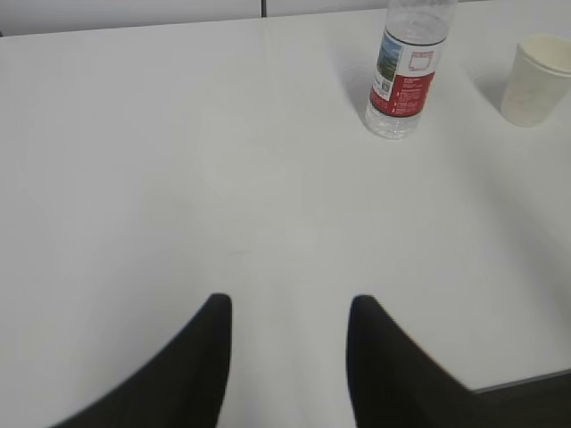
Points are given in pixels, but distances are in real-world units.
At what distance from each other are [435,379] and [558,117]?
1.813 ft

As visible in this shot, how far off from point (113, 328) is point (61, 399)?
0.056 metres

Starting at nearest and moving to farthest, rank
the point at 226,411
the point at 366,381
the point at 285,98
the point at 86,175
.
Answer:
the point at 366,381 → the point at 226,411 → the point at 86,175 → the point at 285,98

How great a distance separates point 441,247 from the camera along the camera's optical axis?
1.293 ft

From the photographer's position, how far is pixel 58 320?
1.117ft

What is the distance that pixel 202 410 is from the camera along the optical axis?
0.085 m

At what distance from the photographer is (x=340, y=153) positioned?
47.7 centimetres

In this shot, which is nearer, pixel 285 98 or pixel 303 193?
pixel 303 193

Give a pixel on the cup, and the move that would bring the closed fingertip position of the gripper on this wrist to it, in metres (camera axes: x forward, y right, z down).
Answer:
(537, 79), offset (0.346, 0.263, -0.157)

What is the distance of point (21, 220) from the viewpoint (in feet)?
1.322

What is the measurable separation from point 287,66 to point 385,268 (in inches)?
12.98

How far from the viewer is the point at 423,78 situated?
43.3 cm

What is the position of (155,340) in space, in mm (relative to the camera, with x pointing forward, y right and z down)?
(332, -98, 106)

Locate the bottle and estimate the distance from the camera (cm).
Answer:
[403,75], 42.9 cm

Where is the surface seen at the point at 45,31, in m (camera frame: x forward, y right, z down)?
(0.655, -0.354, -0.248)

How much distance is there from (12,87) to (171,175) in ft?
0.846

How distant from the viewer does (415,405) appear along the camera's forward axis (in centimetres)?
7.2

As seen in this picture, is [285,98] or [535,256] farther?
[285,98]

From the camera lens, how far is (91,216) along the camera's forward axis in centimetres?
40.8
